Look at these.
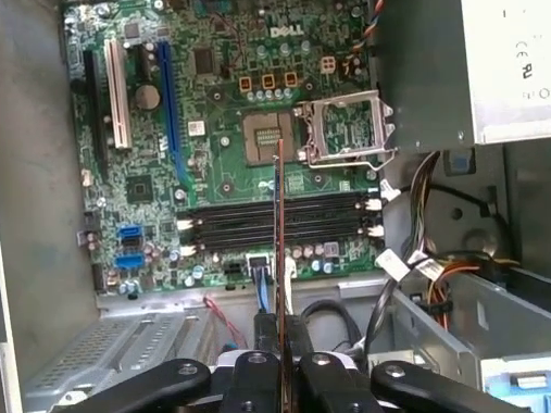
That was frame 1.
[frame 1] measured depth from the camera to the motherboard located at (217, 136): 34.9 cm.
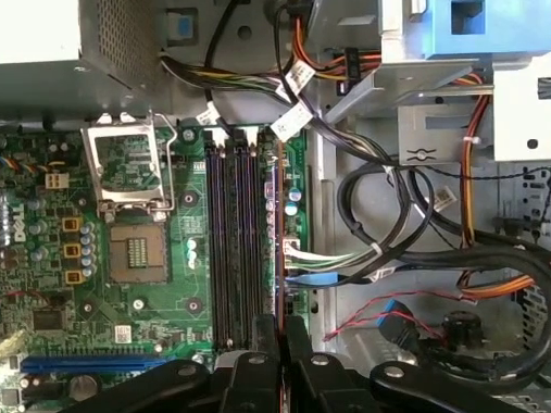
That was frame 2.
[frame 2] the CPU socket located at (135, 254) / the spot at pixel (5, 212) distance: 9.8 cm.
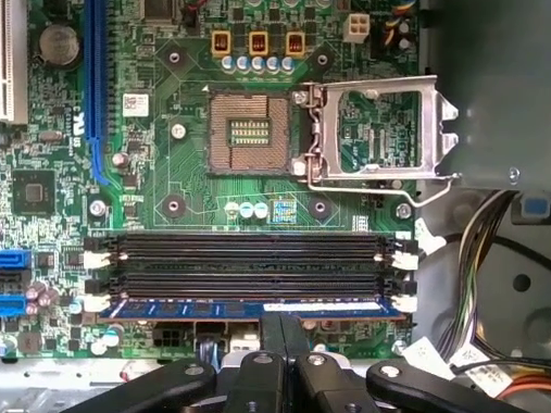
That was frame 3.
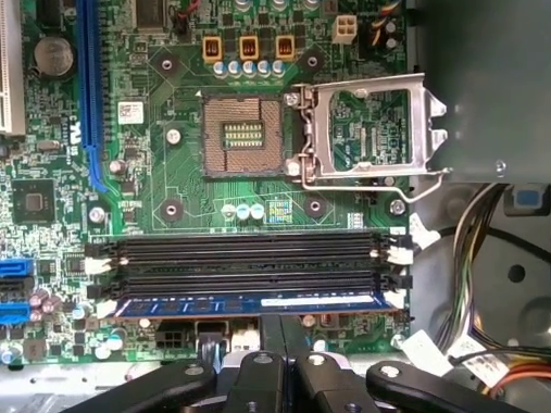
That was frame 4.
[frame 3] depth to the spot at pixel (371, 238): 22.2 cm.
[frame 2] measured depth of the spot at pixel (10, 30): 14.5 cm.
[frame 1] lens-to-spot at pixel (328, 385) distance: 10.4 cm.
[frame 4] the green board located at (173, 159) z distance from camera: 22.1 cm.
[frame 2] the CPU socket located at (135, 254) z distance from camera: 29.5 cm.
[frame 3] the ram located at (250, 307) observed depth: 20.3 cm.
